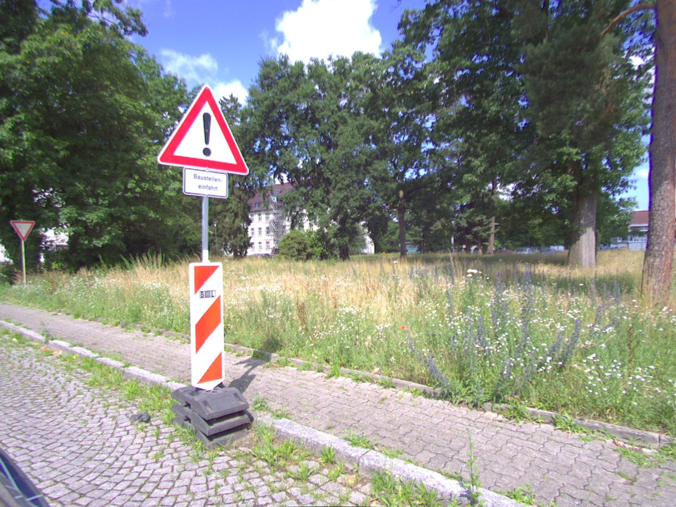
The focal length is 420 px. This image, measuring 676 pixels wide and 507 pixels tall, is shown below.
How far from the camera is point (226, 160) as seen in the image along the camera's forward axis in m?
3.86

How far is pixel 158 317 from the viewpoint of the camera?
800 centimetres

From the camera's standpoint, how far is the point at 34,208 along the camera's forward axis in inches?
696

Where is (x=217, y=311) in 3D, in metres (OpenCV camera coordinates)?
(-2.02, 0.95, 7.05)

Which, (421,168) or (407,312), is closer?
(407,312)

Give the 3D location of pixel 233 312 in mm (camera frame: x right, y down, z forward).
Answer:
(-1802, 976, 7232)

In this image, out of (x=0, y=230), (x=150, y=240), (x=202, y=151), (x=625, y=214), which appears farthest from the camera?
(x=150, y=240)

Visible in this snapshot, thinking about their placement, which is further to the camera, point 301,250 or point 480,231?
point 480,231

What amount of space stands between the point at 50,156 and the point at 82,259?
4.60 meters

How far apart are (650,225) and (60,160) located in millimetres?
22030

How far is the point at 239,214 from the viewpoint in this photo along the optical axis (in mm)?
61523

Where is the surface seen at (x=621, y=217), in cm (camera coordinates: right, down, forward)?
(1526, -186, 2288)

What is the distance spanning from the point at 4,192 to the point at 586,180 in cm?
2692

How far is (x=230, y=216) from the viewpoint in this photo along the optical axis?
5986 cm

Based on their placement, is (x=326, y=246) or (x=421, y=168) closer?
(x=421, y=168)

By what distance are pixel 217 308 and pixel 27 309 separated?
8.01 m

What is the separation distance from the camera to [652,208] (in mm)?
9846

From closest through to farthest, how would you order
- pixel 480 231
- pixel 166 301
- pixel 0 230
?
pixel 166 301 < pixel 0 230 < pixel 480 231

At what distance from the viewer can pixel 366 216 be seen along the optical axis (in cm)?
4497

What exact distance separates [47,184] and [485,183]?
23.1 metres

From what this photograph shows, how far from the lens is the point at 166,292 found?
8.62 meters

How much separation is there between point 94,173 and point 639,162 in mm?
28047

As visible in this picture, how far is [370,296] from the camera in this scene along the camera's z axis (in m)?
9.29
